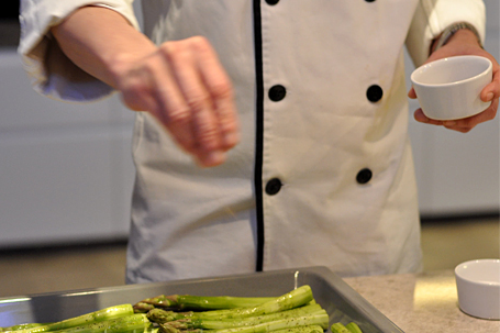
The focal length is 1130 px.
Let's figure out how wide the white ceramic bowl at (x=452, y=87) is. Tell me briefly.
roughly 0.3 ft
